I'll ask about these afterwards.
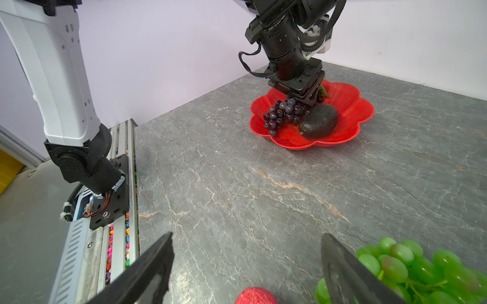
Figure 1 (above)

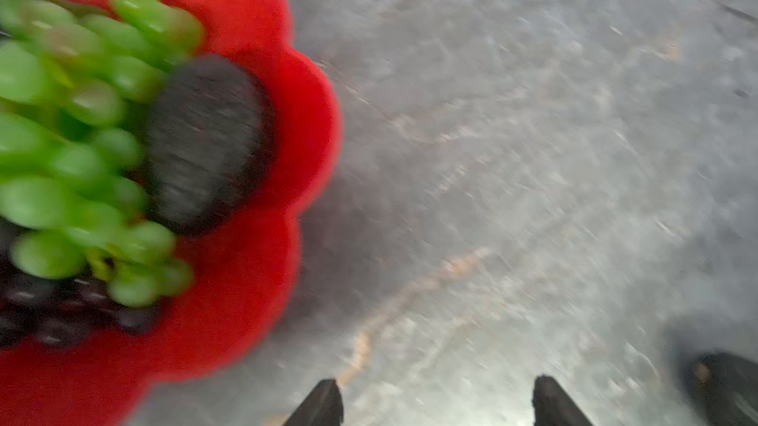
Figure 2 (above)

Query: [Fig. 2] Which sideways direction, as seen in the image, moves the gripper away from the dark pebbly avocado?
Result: right
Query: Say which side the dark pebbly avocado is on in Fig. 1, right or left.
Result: right
